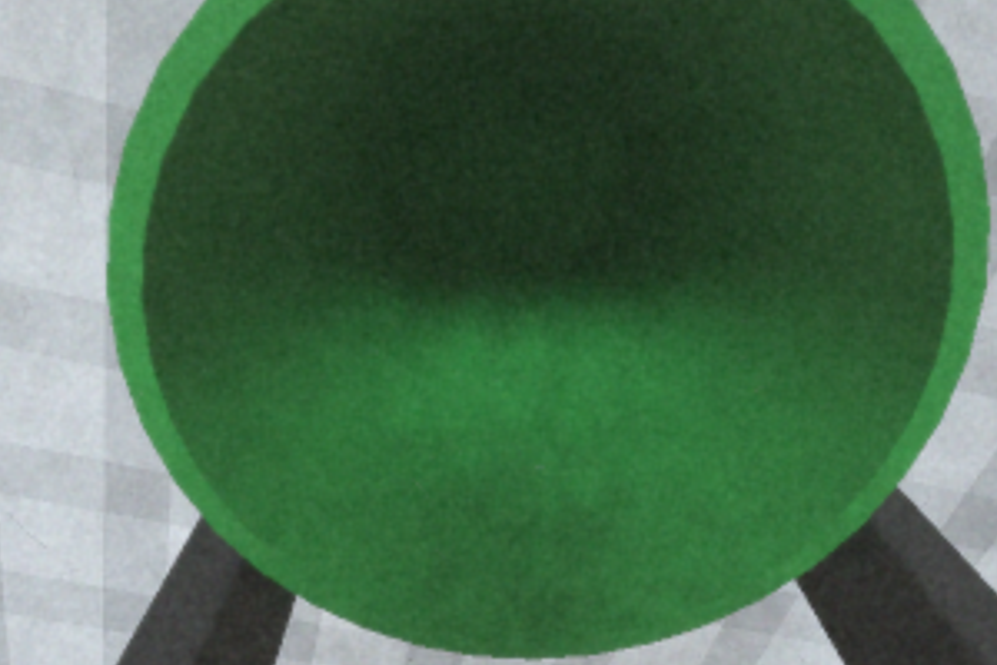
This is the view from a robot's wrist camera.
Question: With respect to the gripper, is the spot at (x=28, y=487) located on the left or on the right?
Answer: To center on the spot at (x=28, y=487), the arm must translate left.

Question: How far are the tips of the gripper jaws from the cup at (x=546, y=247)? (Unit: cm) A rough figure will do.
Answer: The cup at (x=546, y=247) sits 7cm from the gripper's fingertips.

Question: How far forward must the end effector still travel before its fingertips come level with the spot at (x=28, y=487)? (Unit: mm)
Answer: Along the gripper's pointing direction, the spot at (x=28, y=487) lies ahead of the fingertips by 75mm.

